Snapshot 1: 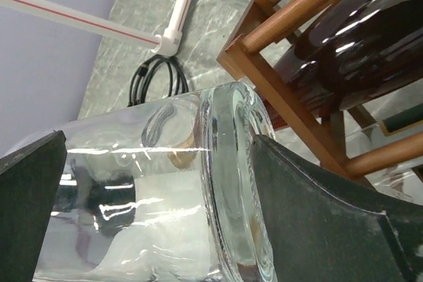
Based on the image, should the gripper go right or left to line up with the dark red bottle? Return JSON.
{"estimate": "right"}
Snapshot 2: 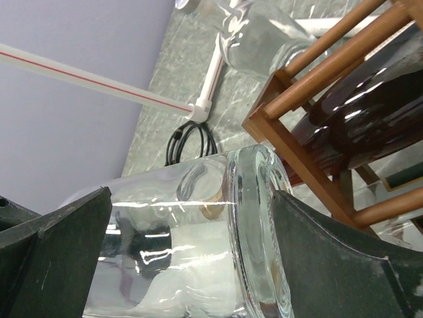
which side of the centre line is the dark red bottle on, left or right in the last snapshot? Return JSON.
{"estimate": "right"}
